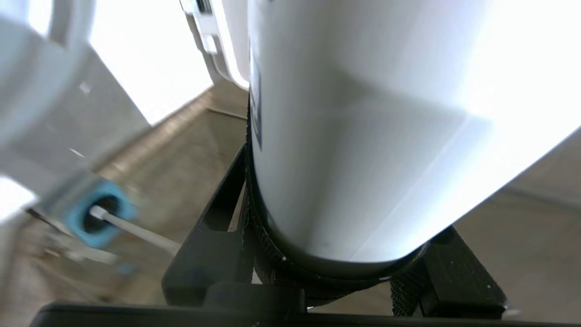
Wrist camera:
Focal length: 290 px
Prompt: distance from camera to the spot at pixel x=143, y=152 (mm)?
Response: 727 mm or so.

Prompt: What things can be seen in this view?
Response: There is a smooth white rounded object, black gripper parts, a blue round item with a dark centre, a brownish tiled floor, and some white and grey surfaces.

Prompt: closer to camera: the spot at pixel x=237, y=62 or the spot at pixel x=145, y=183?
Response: That's the spot at pixel x=237, y=62.

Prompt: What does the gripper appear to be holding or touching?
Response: The black gripper appears to be holding a smooth, shiny white rounded object.

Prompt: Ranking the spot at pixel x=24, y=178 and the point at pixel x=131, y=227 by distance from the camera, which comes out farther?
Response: Probably the point at pixel x=131, y=227.

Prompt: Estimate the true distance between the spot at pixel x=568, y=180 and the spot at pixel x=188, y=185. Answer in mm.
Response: roughly 926 mm

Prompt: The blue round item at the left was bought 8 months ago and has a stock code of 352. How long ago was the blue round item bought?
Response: It was bought 8 months ago.

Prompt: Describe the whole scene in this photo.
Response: A shiny white rounded object fills much of the close foreground, with black gripper parts around its lower end. Behind it is a blurry brownish tiled floor, with a blue round item with a dark centre at the left. Other white and grey surfaces appear toward the upper left.

